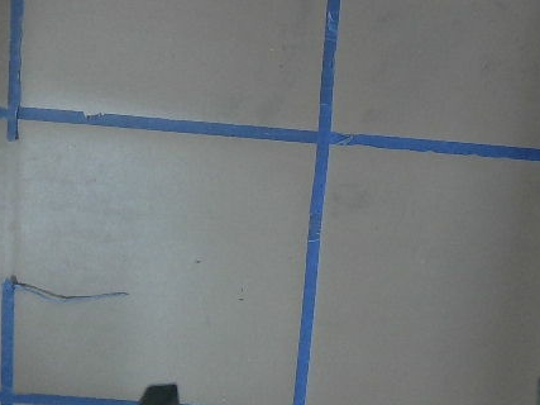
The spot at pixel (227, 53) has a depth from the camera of 46.1 cm.
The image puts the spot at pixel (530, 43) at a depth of 44.7 cm.
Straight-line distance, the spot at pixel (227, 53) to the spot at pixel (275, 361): 25.6 cm.
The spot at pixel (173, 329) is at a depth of 50.0 cm.
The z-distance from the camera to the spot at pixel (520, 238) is 47.3 cm.
